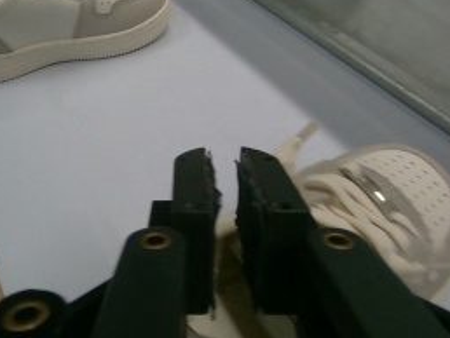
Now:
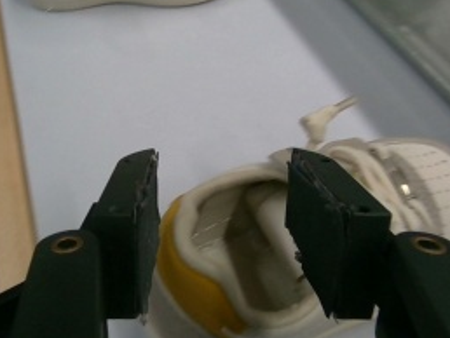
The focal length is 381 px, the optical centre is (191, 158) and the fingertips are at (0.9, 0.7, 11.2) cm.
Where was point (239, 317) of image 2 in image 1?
out of view
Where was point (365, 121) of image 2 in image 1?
[330, 139]
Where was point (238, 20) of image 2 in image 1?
[182, 57]
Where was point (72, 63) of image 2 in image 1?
[21, 133]
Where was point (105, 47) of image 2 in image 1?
[53, 110]
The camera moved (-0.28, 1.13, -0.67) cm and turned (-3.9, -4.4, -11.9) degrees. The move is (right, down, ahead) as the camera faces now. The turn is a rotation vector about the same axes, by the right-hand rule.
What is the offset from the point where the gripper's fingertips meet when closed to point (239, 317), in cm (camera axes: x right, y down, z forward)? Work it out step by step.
Same point in image 1: out of view, so can't triangulate
Depth by eye ~ 11.0 cm
Right of the camera = (x - centre x) * depth / focal length = (239 - 191) * 11.0 / 381 = 1.4 cm
Down from the camera = (y - centre y) * depth / focal length = (317 - 158) * 11.0 / 381 = 4.6 cm
From the fingertips = (right, down, depth) - fingertips = (1.4, 4.6, 11.0) - (0.9, 0.7, 11.2) = (0.5, 3.9, -0.2) cm
Between the fingers? no
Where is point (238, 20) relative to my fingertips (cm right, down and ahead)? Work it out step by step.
Same point in image 1: (182, 57)
Lens distortion: small
Corrected for the turn = (182, 57) rotated by (3.9, 4.4, 11.9) degrees = (235, 32)
Shift in y = 32 - 20 = 12 px
Pixels from centre = 32 - 158 = -126 px
Depth = (focal length * move down - pixels from centre * move ahead) / shift = (381 * 1.13 - (-126) * (-0.67)) / 12 = (430.53 - 84.42) / 12 = 346.11 / 12 = 28.8 cm
Right of the camera = (x - centre x) * depth / focal length = (238 - 191) * 28.8 / 381 = 3.6 cm
Down from the camera = (y - centre y) * depth / focal length = (20 - 158) * 28.8 / 381 = -10.4 cm
From the fingertips = (right, down, depth) - fingertips = (3.6, -10.4, 28.8) - (0.9, 0.7, 11.2) = (2.7, -11.1, 17.6) cm
Between the fingers? no
